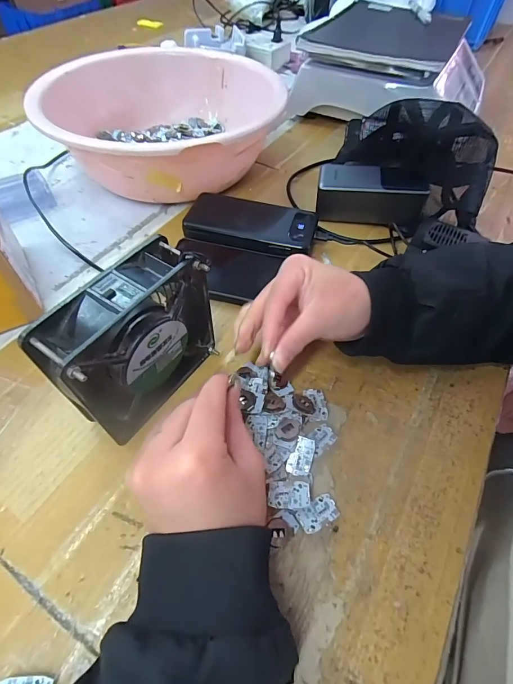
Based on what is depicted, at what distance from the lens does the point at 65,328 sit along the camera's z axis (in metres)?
0.210

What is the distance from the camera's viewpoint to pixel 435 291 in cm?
27.7

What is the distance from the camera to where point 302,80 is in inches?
22.92

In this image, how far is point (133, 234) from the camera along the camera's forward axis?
435mm

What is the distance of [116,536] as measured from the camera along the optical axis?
9.46 inches

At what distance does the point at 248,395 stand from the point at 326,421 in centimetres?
6.9

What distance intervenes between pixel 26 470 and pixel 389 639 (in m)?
0.276

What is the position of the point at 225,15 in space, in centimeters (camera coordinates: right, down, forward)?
(-8.4, -89.8, 95.5)

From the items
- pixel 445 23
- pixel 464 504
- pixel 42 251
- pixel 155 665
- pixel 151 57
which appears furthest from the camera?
pixel 445 23

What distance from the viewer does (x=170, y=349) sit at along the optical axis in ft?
0.863

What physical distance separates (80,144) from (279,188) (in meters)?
0.261

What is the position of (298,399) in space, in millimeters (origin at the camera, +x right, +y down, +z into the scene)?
(35, 48, 288)

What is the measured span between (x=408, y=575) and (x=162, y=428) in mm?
190

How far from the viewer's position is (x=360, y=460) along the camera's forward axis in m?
0.276

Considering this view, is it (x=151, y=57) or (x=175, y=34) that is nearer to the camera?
(x=151, y=57)

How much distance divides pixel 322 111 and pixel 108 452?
64.5 cm

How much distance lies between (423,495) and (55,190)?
0.571m

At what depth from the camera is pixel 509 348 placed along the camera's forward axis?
30.8cm

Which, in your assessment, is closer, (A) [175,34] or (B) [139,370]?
(B) [139,370]

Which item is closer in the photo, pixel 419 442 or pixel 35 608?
pixel 35 608

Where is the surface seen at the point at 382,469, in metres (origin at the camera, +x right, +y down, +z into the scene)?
(0.099, 0.100, 0.272)

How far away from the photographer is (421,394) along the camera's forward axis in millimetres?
312

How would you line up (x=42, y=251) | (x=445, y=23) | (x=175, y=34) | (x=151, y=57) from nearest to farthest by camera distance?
(x=42, y=251), (x=151, y=57), (x=445, y=23), (x=175, y=34)
